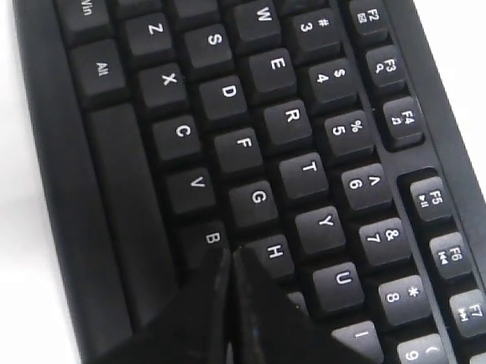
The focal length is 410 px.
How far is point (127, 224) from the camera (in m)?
0.138
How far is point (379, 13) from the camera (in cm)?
14.7
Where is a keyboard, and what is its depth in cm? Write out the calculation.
Location: (285, 129)
Edge pixels: (48, 201), (483, 201)
Size in pixels = 483 − 48 = 435 px
Real size ≈ 14.9 cm
Depth = focal length × real size / size in pixels = 410 × 14.9 / 435 = 14.0 cm
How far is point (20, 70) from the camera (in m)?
0.160
